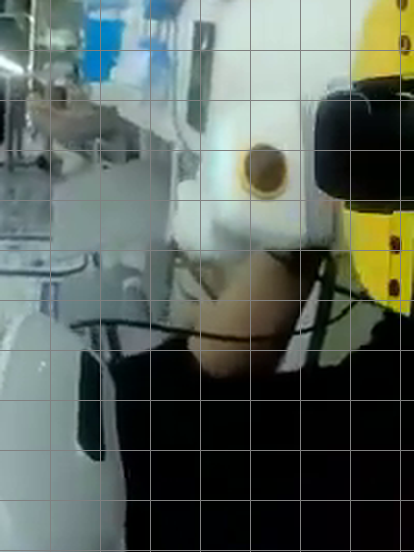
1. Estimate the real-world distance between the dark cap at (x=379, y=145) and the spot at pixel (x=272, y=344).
~32.9 centimeters.
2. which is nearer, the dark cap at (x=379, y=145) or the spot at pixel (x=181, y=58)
The dark cap at (x=379, y=145).
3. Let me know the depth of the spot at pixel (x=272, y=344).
~40.7 centimeters.
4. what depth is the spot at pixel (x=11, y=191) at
~408.7 centimeters.
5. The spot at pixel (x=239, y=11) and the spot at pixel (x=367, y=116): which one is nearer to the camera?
The spot at pixel (x=367, y=116).
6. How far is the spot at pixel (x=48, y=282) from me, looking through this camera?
~259.7 centimeters.
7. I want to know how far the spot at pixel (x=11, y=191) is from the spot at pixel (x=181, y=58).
~393.0 centimeters.
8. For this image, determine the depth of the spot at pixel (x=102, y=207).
~141.4 centimeters.
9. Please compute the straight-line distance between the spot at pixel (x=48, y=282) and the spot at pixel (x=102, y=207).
~136.4 centimeters.
